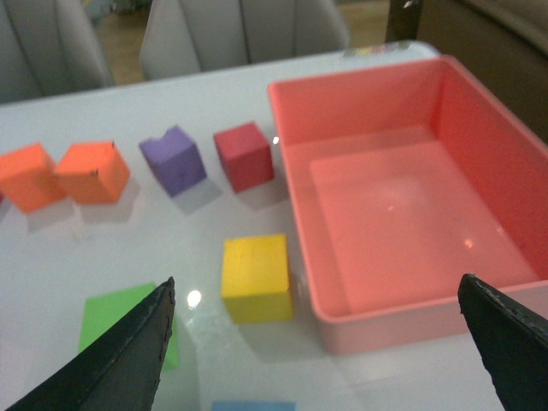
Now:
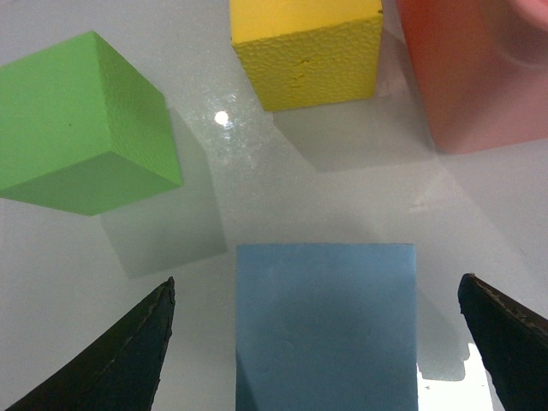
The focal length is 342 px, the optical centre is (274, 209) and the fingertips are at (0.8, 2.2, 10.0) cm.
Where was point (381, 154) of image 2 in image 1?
[297, 354]
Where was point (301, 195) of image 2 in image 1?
[250, 377]
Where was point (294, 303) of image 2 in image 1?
out of view
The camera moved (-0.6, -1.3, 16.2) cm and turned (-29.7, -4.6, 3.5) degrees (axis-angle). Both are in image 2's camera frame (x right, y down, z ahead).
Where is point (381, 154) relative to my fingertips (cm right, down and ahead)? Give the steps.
Same point in image 1: (297, 354)
Lens distortion: small
With the camera's turn undone = (297, 354) rotated by (29.7, 4.6, -3.5) degrees = (326, 167)
Disparity in x = 326 - 381 = -55 px
Pixels from centre = 326 - 274 = 52 px
Depth = (focal length * move right - pixels from centre * move ahead) / disparity = (342 * (-0.6) - 52 * 16.2) / (-55) = (-205.2 - 842.4) / (-55) = -1047.6 / (-55) = 19.0 cm
Right of the camera = (x - centre x) * depth / focal length = (381 - 274) * 19.0 / 342 = 5.9 cm
Down from the camera = (y - centre y) * depth / focal length = (154 - 209) * 19.0 / 342 = -3.1 cm
From the fingertips = (right, down, depth) - fingertips = (5.9, -3.1, 19.0) - (0.8, 2.2, 10.0) = (5.1, -5.3, 9.0) cm
Between the fingers? no
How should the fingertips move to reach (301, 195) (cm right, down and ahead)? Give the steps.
Same point in image 1: (250, 377)
Lens distortion: small
With the camera's turn undone = (250, 377) rotated by (29.7, 4.6, -3.5) degrees = (283, 188)
Disparity in x = 283 - 301 = -18 px
Pixels from centre = 283 - 274 = 9 px
Depth = (focal length * move right - pixels from centre * move ahead) / disparity = (342 * (-0.6) - 9 * 16.2) / (-18) = (-205.2 - 145.8) / (-18) = -351 / (-18) = 19.5 cm
Right of the camera = (x - centre x) * depth / focal length = (301 - 274) * 19.5 / 342 = 1.5 cm
Down from the camera = (y - centre y) * depth / focal length = (195 - 209) * 19.5 / 342 = -0.8 cm
From the fingertips = (right, down, depth) - fingertips = (1.5, -0.8, 19.5) - (0.8, 2.2, 10.0) = (0.7, -3.0, 9.5) cm
Between the fingers? no
